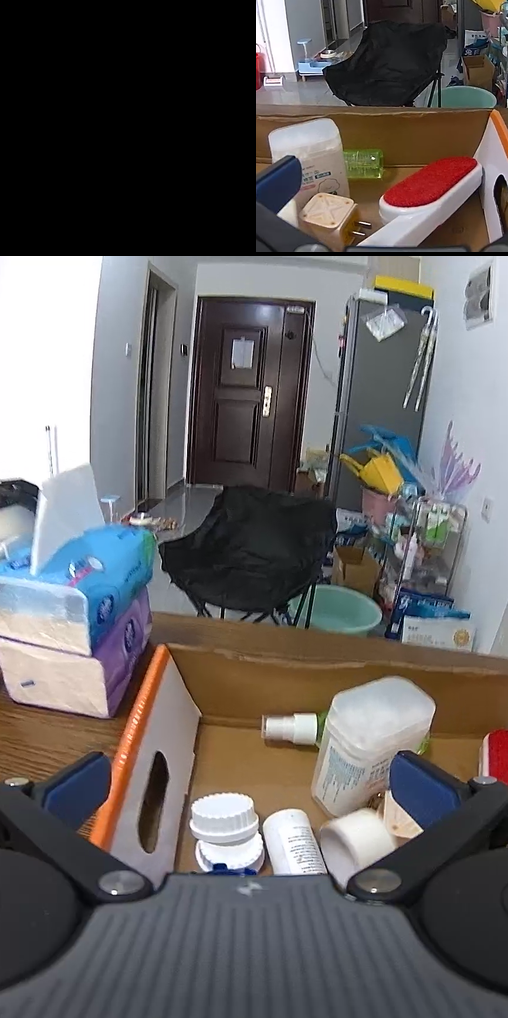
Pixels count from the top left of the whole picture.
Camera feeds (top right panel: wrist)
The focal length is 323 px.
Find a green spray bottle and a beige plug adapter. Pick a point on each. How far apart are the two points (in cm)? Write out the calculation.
Green spray bottle: at (363, 164), depth ~ 33.2 cm
Beige plug adapter: at (326, 213), depth ~ 24.7 cm
Difference across the image ~ 3.1 cm
Depth difference = 33.2 - 24.7 = 8.5 cm
Straight-line distance = sqrt(difference across the image**2 + depth difference**2) = sqrt(3.1**2 + 8.5**2) = 9.0 cm
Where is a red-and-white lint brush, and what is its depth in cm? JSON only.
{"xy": [433, 188], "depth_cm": 25.1}
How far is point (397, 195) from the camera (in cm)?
24.6
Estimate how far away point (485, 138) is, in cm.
33.2
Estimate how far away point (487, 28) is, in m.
2.606
